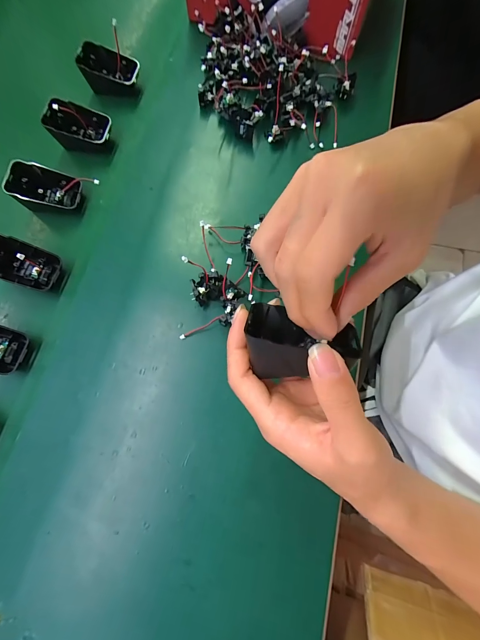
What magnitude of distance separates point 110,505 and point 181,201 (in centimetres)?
30.8

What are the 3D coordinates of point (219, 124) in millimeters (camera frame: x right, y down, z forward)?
(-25, -246, 362)

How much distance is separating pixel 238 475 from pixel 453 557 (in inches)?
6.27

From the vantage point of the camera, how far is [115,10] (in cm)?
53.1

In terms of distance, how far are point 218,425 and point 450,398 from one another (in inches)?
9.22

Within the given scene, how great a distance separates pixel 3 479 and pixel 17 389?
8.1 cm

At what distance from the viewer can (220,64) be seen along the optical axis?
362mm

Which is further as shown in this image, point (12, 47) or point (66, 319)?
point (12, 47)

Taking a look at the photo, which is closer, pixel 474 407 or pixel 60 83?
pixel 474 407

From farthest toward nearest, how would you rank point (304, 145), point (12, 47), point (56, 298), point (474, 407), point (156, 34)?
point (12, 47) > point (156, 34) > point (304, 145) > point (56, 298) > point (474, 407)

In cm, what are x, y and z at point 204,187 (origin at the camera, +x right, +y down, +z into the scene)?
(-4.1, -15.1, 33.0)

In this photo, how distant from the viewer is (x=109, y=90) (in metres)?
0.37

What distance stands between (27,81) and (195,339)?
1010 millimetres

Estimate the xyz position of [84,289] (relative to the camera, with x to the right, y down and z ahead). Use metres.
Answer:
(-0.169, -0.033, 0.312)

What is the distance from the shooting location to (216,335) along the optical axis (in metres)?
0.29

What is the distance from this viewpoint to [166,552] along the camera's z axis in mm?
242

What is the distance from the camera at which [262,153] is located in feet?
1.18

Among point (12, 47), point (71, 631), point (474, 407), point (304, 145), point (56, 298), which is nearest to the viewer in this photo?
point (71, 631)

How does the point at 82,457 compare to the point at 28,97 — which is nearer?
the point at 82,457

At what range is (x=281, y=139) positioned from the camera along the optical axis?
346mm

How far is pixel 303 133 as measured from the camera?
13.42 inches

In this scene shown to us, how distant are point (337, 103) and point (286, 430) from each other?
407 millimetres

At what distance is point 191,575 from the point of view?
0.777 ft
